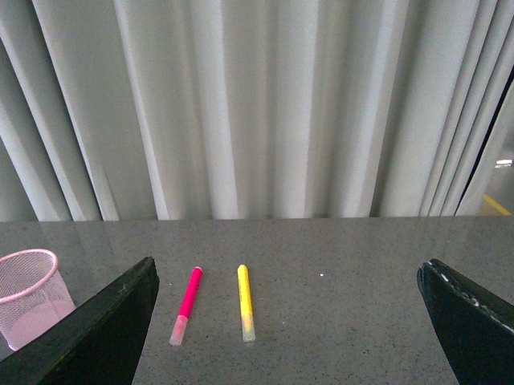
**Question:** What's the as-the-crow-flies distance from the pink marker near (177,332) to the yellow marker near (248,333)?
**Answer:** Estimated: 0.092 metres.

